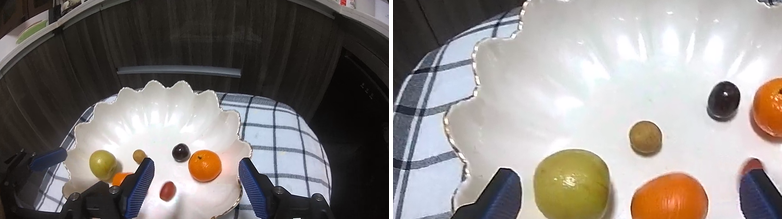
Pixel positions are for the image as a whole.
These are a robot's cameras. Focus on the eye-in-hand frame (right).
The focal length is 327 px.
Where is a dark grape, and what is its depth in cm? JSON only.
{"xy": [723, 100], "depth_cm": 23.7}
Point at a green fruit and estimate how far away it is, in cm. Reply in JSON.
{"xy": [571, 187], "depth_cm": 17.0}
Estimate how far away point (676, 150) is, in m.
0.23
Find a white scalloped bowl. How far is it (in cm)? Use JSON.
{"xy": [581, 43], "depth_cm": 27.5}
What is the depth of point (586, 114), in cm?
25.6
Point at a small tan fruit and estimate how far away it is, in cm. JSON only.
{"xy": [646, 137], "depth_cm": 22.1}
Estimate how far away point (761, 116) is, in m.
0.23
